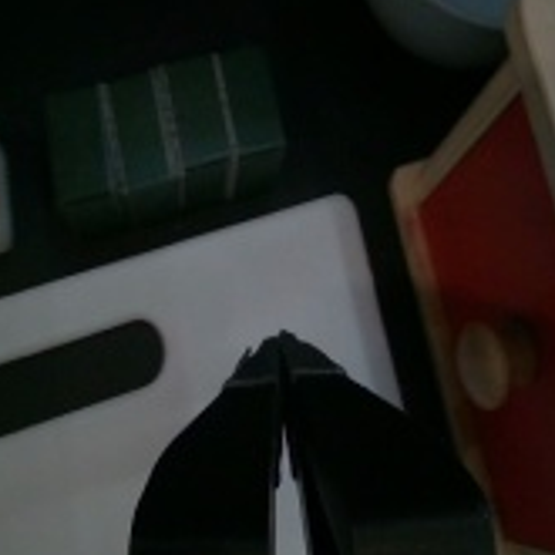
viewer distance to the dark green sushi block near x=159, y=136: 20.7 centimetres
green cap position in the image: Not in this picture
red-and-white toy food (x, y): No red-and-white toy food in view
